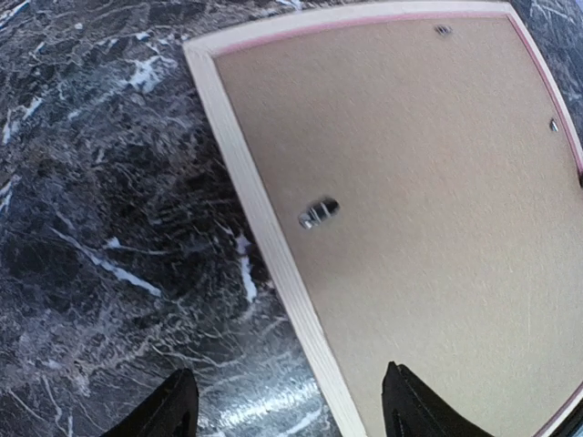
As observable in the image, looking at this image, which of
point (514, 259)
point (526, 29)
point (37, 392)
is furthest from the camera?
point (526, 29)

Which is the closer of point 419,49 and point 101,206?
point 101,206

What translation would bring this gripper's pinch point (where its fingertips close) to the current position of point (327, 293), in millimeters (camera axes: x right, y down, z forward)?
(24, -10, 88)

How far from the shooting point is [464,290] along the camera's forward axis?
0.190 meters

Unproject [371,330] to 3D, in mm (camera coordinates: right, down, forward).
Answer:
(54, 68, 181)

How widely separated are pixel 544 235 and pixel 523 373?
0.399ft

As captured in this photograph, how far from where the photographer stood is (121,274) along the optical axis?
0.168 m

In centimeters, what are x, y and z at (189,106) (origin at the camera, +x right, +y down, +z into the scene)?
(-5.9, -7.0, 18.1)

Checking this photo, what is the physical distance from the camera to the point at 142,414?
6.1cm

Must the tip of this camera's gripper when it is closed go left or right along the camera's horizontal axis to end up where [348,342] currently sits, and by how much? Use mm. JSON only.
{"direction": "right", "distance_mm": 37}

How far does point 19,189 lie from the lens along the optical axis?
160mm

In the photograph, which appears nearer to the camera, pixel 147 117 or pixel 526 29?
pixel 147 117

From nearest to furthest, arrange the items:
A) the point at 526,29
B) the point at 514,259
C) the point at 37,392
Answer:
1. the point at 37,392
2. the point at 514,259
3. the point at 526,29

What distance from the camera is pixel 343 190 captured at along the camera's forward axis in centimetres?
18.8

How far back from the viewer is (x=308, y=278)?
0.180 m

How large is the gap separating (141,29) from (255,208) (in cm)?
15.6

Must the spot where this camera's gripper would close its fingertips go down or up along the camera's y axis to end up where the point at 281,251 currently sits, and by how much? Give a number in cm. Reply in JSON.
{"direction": "up", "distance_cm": 3.6}

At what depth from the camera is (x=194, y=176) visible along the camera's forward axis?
0.585 feet

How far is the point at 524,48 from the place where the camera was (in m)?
0.225

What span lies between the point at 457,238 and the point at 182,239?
18.0 centimetres

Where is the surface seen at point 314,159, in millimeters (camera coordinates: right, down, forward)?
(19, -36, 188)

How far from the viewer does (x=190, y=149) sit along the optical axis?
17.9 centimetres

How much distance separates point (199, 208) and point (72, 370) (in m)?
0.140

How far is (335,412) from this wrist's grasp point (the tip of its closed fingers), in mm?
113

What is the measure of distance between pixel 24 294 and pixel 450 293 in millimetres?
290

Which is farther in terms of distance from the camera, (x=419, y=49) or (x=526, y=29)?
(x=526, y=29)

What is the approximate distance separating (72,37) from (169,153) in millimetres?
135
